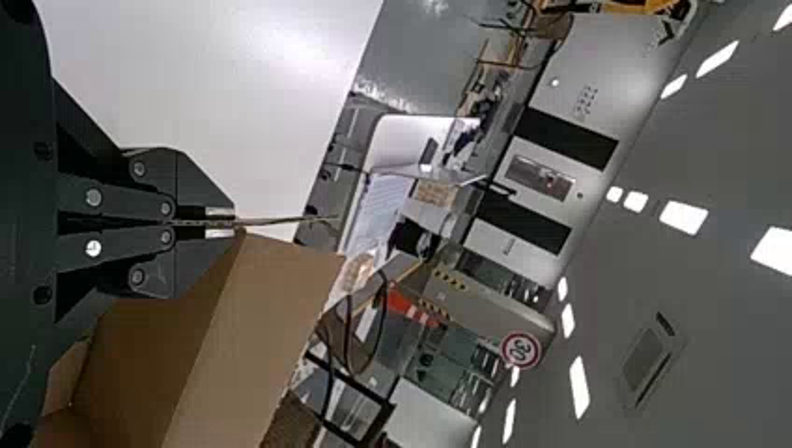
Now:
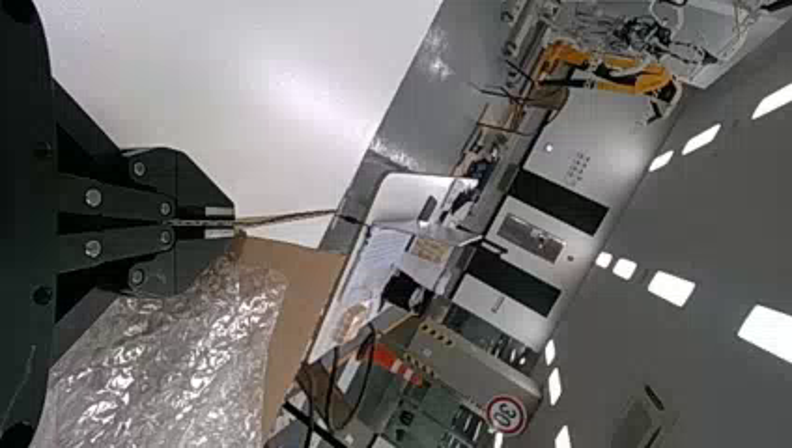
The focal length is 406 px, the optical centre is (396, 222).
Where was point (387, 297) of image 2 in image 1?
[394, 245]
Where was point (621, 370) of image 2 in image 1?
[632, 301]
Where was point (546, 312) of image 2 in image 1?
[557, 251]
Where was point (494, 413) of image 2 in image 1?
[509, 349]
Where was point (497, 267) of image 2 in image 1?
[506, 209]
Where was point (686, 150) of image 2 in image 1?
[700, 72]
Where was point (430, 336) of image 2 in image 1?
[443, 282]
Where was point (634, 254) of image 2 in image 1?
[644, 186]
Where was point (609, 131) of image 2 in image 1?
[618, 59]
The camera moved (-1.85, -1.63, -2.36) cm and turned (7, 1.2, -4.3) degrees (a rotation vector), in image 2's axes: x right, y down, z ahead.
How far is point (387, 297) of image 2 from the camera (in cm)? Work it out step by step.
Same point in image 1: (394, 245)
Lens distortion: small
Corrected for the turn = (394, 245) rotated by (-7, -1.2, 4.3) degrees = (382, 295)
Parallax in x = 382 - 387 = -5 px, too small to triangulate
Depth by eye: about 151.7 cm
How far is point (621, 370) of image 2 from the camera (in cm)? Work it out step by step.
Same point in image 1: (632, 301)
Lens distortion: small
Corrected for the turn = (632, 301) rotated by (-7, -1.2, 4.3) degrees = (620, 371)
Parallax in x = 620 - 621 = -1 px, too small to triangulate
Depth by eye: about 459.8 cm
